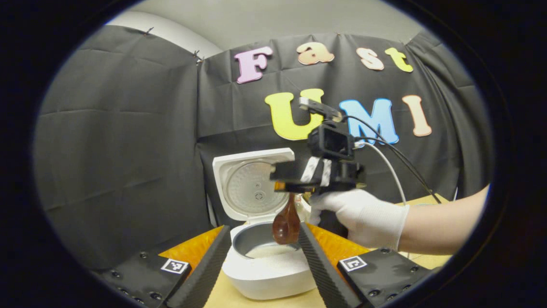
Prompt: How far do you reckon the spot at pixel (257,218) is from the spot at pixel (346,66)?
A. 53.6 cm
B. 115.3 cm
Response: B

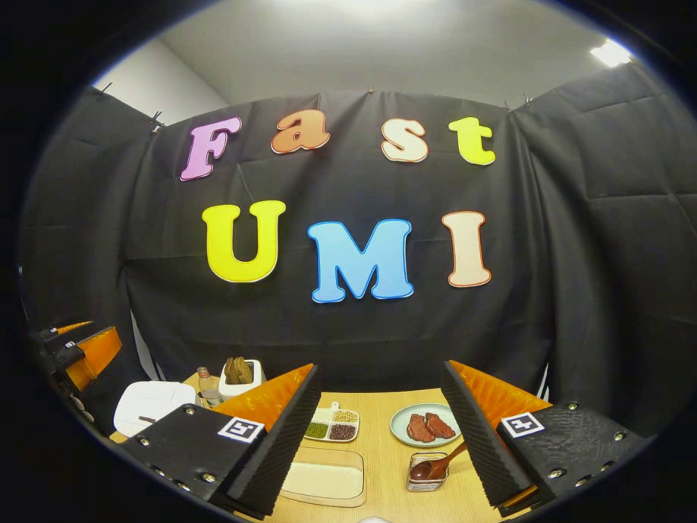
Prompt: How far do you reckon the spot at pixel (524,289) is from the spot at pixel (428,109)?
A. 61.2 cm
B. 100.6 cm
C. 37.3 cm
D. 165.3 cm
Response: B

